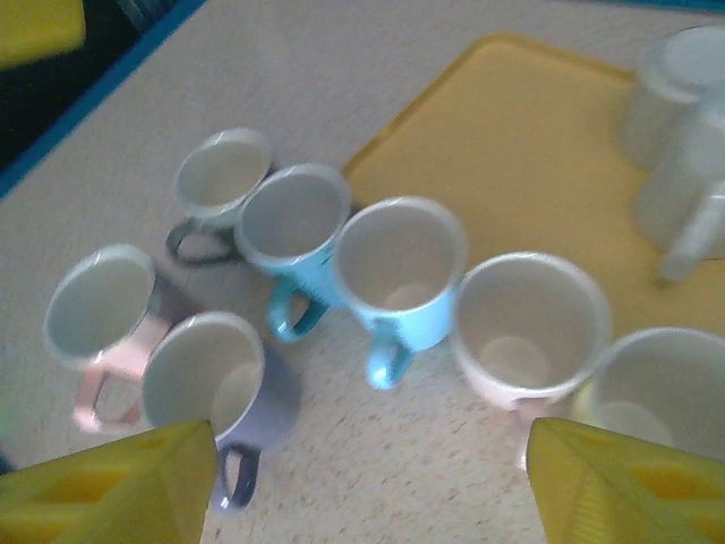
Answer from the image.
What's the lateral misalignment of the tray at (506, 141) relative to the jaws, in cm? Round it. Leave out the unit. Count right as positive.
13
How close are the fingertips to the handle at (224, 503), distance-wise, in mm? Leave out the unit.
217
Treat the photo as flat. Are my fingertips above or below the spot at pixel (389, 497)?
above
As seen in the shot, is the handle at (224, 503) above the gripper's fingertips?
no
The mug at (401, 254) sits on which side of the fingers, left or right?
right
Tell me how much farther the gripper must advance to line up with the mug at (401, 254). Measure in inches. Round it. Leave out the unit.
9
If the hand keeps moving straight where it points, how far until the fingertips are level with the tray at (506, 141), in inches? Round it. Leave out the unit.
15
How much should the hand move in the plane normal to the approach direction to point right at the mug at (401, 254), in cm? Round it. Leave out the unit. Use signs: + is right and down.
[3, 6]
